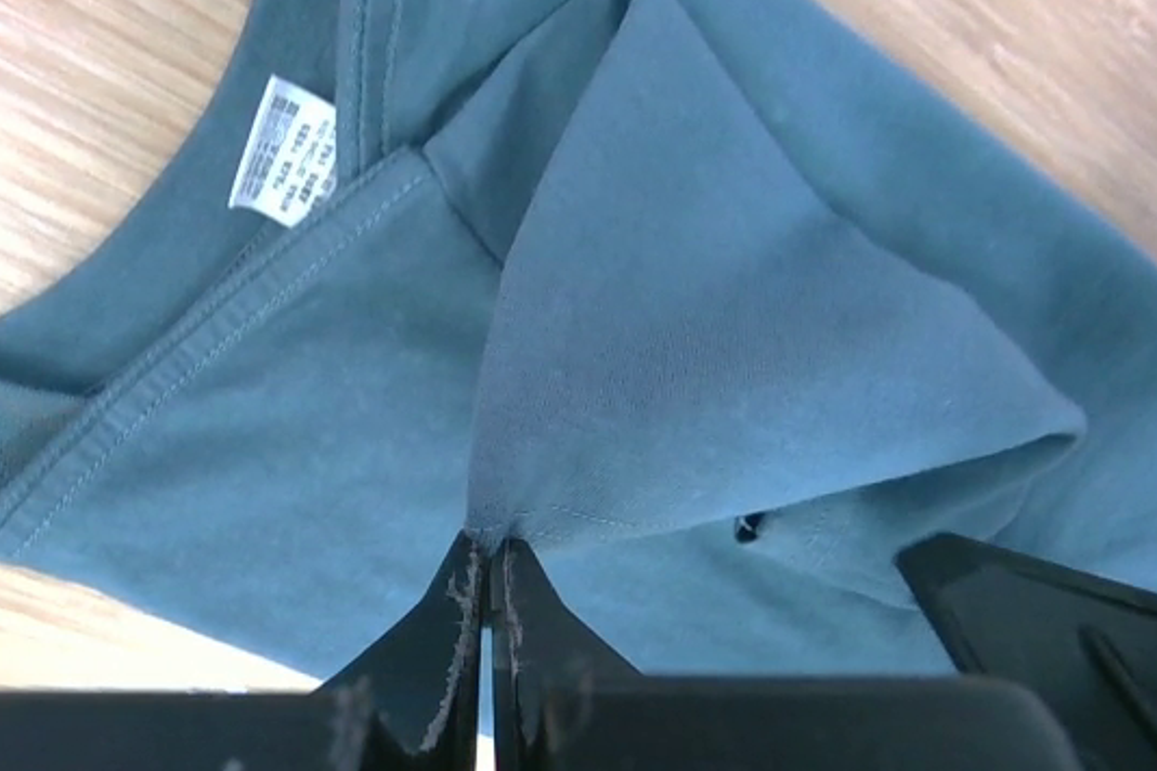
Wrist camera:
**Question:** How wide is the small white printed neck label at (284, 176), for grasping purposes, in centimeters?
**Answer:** 1.8 centimeters

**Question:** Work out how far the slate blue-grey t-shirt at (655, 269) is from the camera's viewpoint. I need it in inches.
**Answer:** 6.6 inches

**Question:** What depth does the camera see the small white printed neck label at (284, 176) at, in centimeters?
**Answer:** 17.7 centimeters

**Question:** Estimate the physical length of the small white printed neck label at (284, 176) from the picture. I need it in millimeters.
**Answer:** 26 millimeters

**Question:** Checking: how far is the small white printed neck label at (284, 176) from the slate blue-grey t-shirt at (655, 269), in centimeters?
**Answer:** 7.9 centimeters

